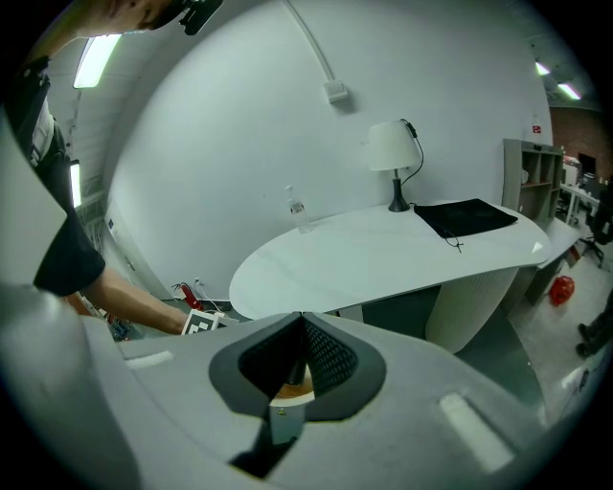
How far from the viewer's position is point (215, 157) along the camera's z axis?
0.678 meters

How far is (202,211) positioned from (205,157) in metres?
0.374

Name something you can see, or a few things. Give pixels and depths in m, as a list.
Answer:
- lamp (390, 154): 0.404 m

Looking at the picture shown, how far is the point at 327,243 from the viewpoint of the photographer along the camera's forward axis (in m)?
0.522

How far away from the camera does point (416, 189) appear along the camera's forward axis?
57.2 centimetres

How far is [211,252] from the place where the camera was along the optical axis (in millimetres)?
1076

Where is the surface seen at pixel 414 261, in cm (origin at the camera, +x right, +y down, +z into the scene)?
(26.5, 4.4, 30.4)

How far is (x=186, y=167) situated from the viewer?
73.0 cm

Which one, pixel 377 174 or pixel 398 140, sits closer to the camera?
pixel 398 140

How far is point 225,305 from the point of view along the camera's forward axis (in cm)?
147.5

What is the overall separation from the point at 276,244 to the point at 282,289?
31.4 cm

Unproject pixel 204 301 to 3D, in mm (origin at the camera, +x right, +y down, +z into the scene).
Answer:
(-1303, 759, 1596)

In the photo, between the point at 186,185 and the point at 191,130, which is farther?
the point at 186,185

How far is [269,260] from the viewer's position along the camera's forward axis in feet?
1.820

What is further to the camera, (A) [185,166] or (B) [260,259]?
(A) [185,166]

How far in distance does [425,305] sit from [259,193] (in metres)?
1.299

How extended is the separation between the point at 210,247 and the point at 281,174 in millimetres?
828

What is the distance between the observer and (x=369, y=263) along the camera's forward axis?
0.360m
